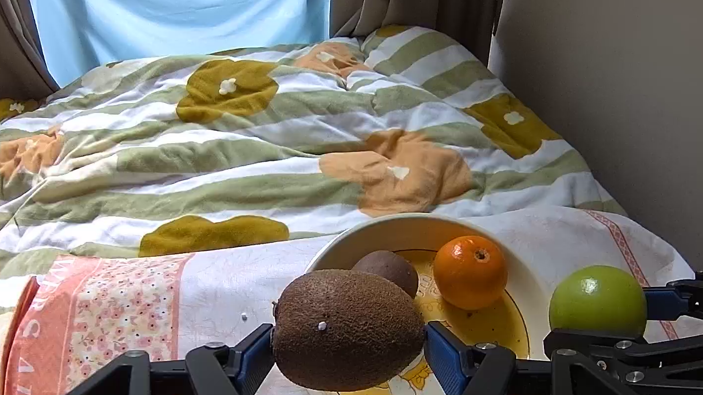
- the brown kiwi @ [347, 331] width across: 2.1 inches.
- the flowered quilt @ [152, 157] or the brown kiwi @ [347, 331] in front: The brown kiwi.
